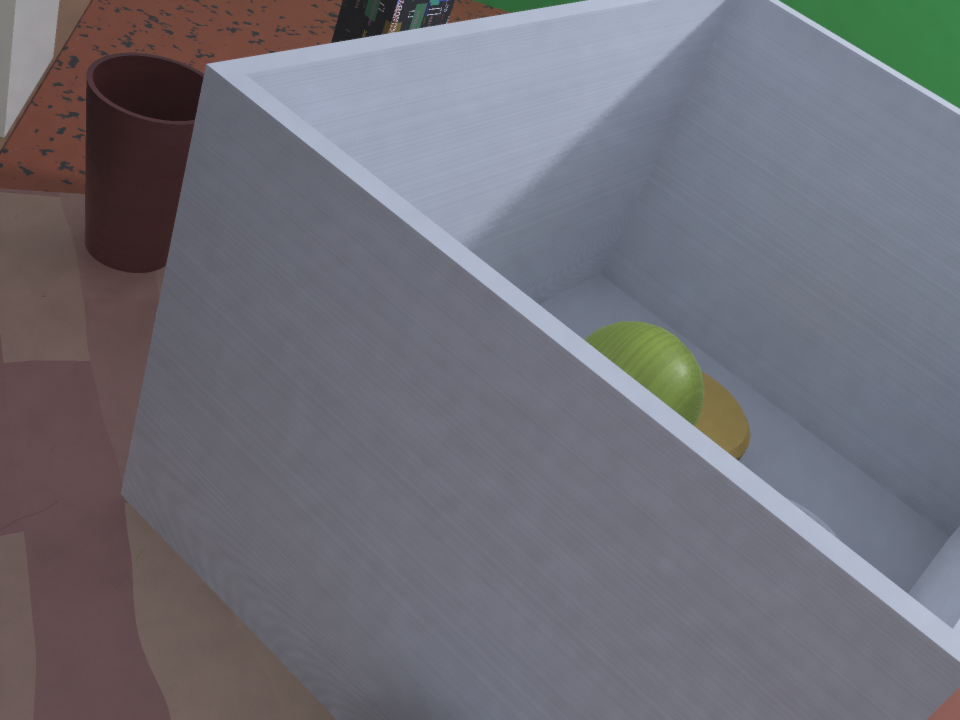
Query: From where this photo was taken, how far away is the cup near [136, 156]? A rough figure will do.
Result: ~0.59 m
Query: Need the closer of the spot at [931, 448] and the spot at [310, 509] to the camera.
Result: the spot at [310, 509]
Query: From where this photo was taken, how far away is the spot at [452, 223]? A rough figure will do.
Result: ~0.58 m
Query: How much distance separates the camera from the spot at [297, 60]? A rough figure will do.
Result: ~0.42 m
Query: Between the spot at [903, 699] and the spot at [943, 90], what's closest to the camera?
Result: the spot at [903, 699]
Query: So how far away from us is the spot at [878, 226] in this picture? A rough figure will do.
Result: ~0.67 m
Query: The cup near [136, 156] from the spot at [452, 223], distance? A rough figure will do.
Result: ~0.16 m
